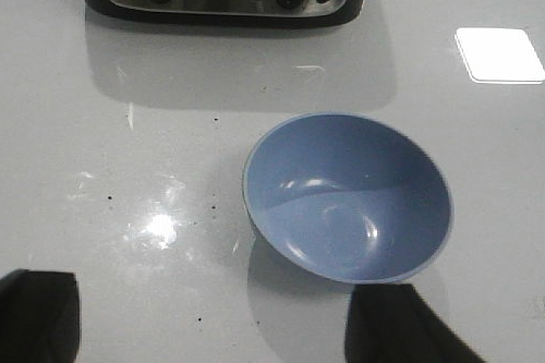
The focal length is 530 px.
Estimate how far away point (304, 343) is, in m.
0.341
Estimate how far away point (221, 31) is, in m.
0.516
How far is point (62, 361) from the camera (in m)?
0.100
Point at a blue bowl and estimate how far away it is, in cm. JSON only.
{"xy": [343, 195], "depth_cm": 40.2}
